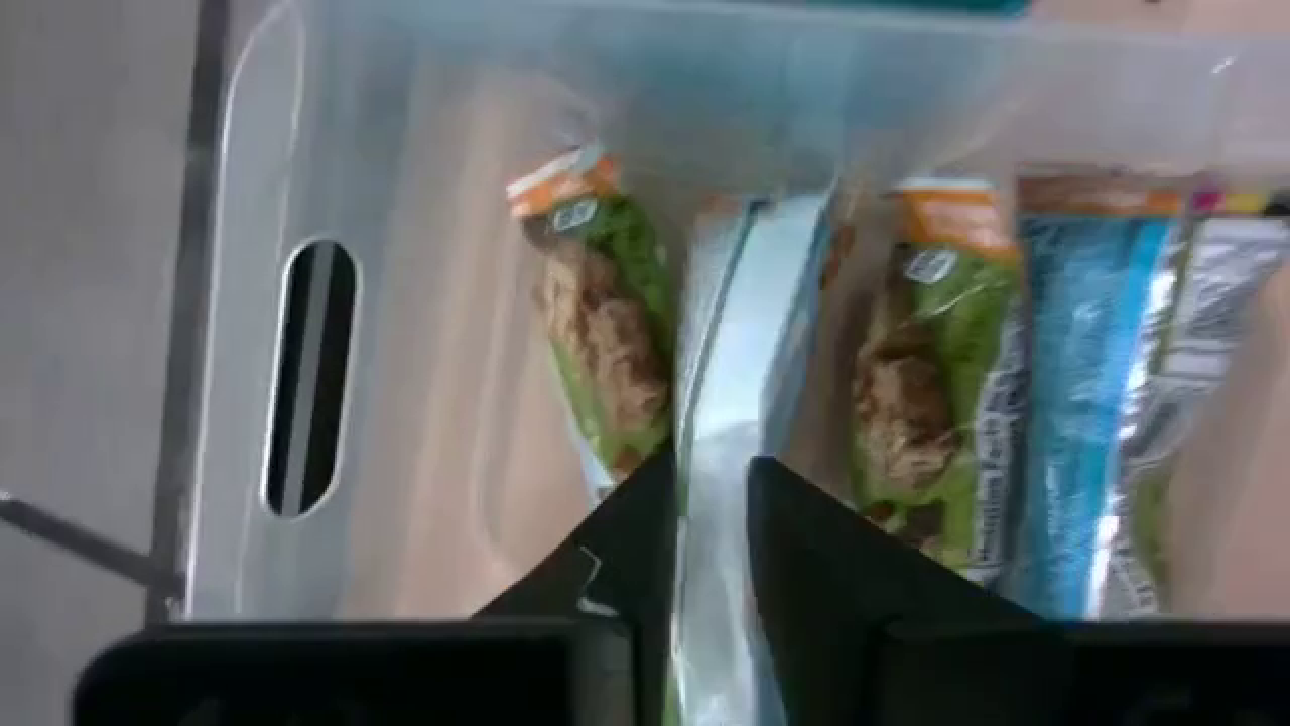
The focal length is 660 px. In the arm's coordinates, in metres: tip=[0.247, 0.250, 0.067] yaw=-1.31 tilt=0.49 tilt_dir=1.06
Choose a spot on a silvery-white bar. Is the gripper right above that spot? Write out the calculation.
Silvery-white bar: at (730, 364)
Going straight down, the gripper lands at: (711, 482)
Error right in the picture ~ 0.002 m
Error up in the picture ~ 0.020 m
Picture right, in the arm's axes = (cos(yaw), sin(yaw)) = (cos(-1.31), sin(-1.31)) = (0.258, -0.966)
Picture up, in the arm's axes = (-sin(yaw), cos(yaw)) = (0.966, 0.258)
Move = error right * picture right + error up * picture up = 0.002 * (0.258, -0.966) + 0.020 * (0.966, 0.258) = (0.020, 0.003) m
Goal = tip + move = (0.247, 0.250) + (0.020, 0.003) = (0.267, 0.253) m
Distance to move = sqrt(0.020**2 + 0.003**2) = 0.02022 m
Lined up (within 0.02 m)? 0.02022 >= 0.02, so no
